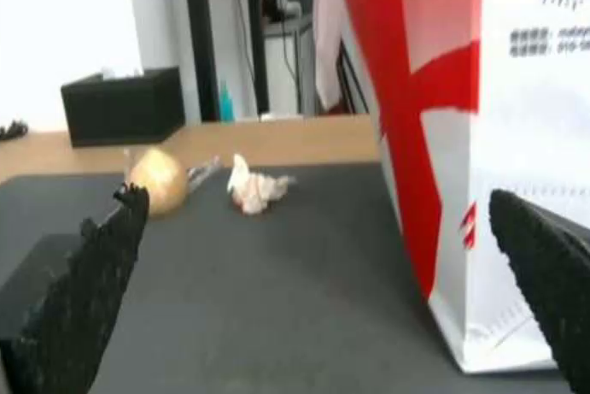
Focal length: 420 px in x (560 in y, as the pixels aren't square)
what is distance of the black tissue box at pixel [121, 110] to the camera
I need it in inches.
Looking through the camera, the black tissue box at pixel [121, 110] is about 31.5 inches away.
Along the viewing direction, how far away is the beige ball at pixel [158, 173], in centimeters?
The distance from the camera to the beige ball at pixel [158, 173] is 52.3 centimeters.
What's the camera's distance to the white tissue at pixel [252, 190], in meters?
In this image, the depth of the white tissue at pixel [252, 190] is roughly 0.504 meters.
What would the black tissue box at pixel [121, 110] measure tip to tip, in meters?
Tip to tip, the black tissue box at pixel [121, 110] measures about 0.227 meters.
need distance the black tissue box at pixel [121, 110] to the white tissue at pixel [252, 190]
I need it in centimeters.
The distance of the black tissue box at pixel [121, 110] from the white tissue at pixel [252, 190] is about 42.3 centimeters.
